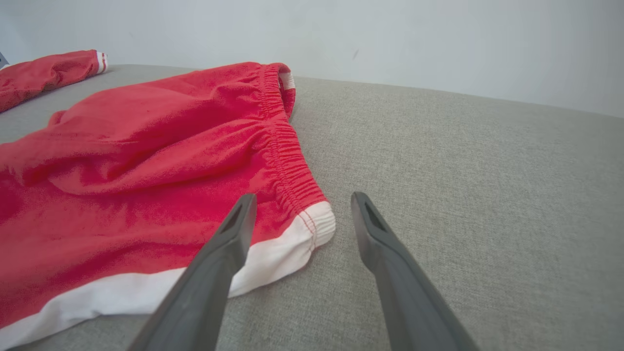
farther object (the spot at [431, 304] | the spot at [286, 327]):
spot at [286, 327]
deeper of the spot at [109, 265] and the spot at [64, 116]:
spot at [64, 116]
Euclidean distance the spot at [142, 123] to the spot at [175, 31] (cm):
57.7
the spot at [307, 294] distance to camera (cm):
12.7
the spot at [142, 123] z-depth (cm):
15.6
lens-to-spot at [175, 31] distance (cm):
56.1
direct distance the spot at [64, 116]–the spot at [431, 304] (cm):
23.7
